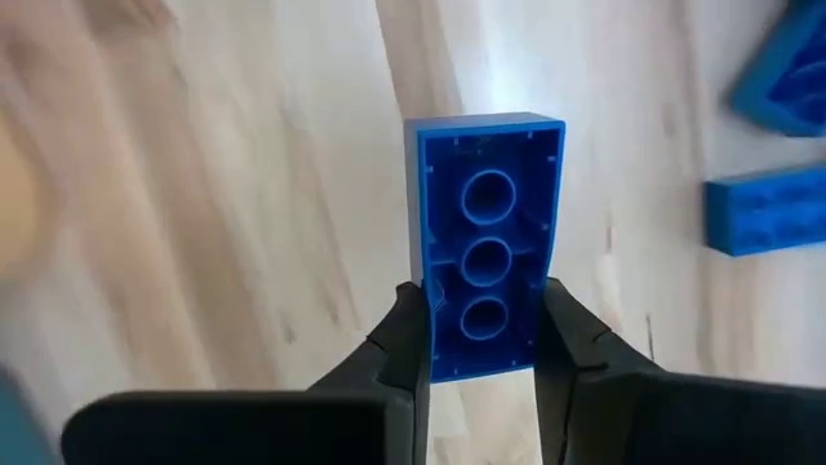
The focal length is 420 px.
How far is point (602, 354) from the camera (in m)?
0.069
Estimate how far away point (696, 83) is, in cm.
18.0
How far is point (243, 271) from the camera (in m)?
0.209
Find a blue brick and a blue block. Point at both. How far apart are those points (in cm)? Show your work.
Blue brick: at (778, 96), depth: about 16.2 cm
Blue block: at (767, 206), depth: about 17.1 cm
Offset in the image plane: about 4.3 cm
Depth offset = 17.1 - 16.2 = 0.9 cm
Straight-line distance = sqrt(offset in the image plane^2 + depth offset^2) = sqrt(4.3^2 + 0.9^2) = 4.4 cm
